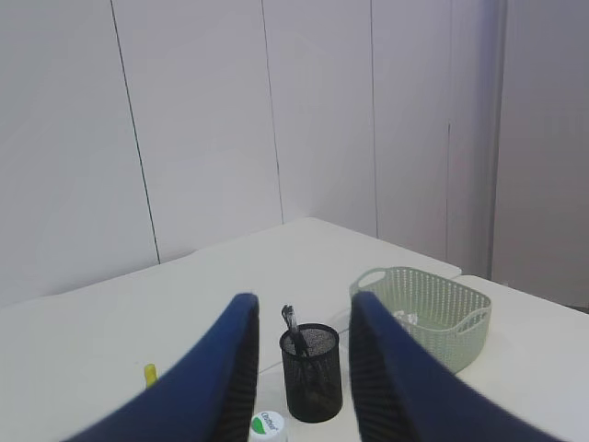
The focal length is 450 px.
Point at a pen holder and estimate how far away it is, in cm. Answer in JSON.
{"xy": [311, 373], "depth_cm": 59.7}
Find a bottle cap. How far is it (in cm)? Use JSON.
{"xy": [267, 427], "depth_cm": 37.2}
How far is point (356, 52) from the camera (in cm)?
145.9
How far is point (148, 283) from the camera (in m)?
1.101
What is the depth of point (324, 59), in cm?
139.3
